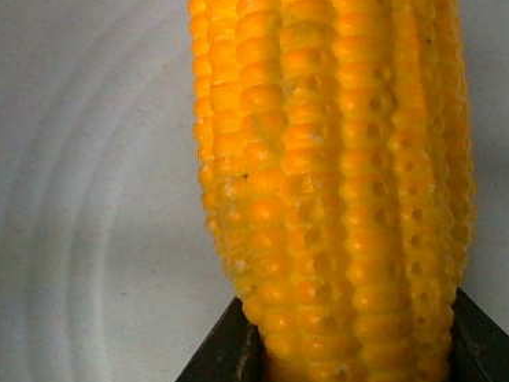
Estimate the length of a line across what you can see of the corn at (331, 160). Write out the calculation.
True size ≈ 4.4 cm
Opposite edges: (201, 166), (469, 155)
Apparent size = √((469 − 201)² + (166 − 155)²) = 268 px
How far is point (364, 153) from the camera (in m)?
0.077
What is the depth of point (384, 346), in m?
0.076
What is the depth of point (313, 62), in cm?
7.9
